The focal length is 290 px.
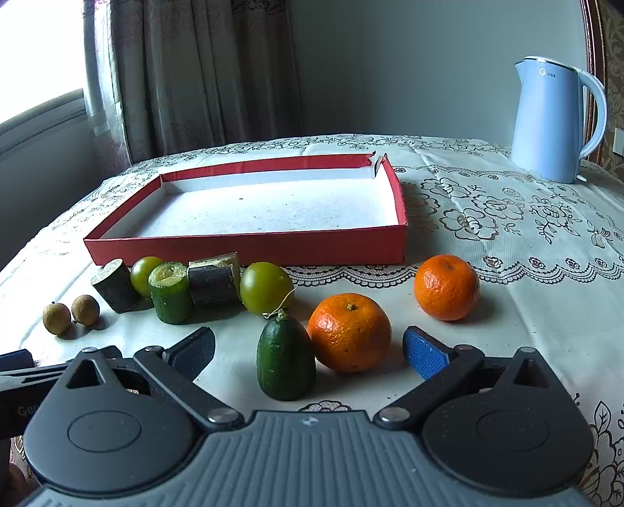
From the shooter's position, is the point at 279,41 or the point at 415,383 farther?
the point at 279,41

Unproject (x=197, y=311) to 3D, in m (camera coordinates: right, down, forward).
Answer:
(-0.080, 0.037, 0.199)

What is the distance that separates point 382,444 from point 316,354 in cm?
9.5

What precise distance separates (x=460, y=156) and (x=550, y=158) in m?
0.181

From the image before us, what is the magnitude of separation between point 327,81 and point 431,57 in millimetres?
471

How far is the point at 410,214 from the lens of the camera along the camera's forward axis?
29.0 cm

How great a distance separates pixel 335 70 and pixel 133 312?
1.237 metres

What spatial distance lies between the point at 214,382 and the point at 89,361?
0.086 m

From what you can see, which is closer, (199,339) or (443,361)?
(443,361)

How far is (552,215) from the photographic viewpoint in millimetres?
271

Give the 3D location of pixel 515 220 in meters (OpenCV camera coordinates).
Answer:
(0.232, -0.044, 0.267)

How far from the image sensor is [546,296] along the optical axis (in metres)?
0.173

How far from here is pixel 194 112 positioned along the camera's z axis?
79.6 cm

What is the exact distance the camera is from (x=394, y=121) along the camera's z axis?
1.066 m

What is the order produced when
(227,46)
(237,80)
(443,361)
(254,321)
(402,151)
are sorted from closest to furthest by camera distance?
(443,361)
(254,321)
(402,151)
(227,46)
(237,80)

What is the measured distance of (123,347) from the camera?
17.1 cm

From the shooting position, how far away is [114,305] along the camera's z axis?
0.197 meters

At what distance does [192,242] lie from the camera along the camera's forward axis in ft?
0.719

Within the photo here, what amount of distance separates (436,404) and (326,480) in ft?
0.118

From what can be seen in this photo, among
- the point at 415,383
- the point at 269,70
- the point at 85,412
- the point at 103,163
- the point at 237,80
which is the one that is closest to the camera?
the point at 85,412

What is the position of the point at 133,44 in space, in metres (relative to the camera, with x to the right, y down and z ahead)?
(-0.482, -0.593, 0.527)

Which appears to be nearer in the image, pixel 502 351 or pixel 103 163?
pixel 502 351

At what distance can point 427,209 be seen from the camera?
0.296 meters
